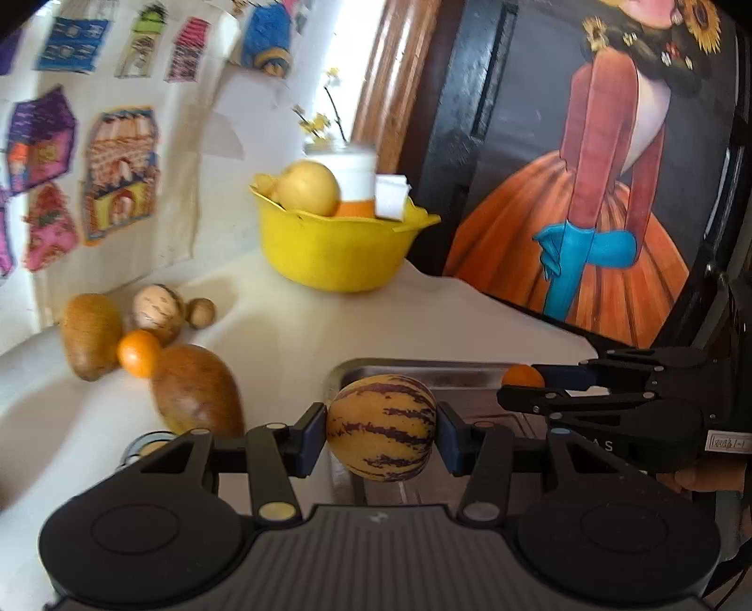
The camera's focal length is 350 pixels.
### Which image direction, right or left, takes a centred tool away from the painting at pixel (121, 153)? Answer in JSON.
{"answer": "right"}

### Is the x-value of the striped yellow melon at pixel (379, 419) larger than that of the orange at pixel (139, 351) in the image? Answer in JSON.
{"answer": "yes"}

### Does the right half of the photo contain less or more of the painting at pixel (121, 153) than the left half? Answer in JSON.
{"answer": "less"}

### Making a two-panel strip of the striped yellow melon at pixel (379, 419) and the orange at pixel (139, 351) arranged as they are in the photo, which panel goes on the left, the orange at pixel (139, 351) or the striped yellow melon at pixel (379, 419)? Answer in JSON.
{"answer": "the orange"}

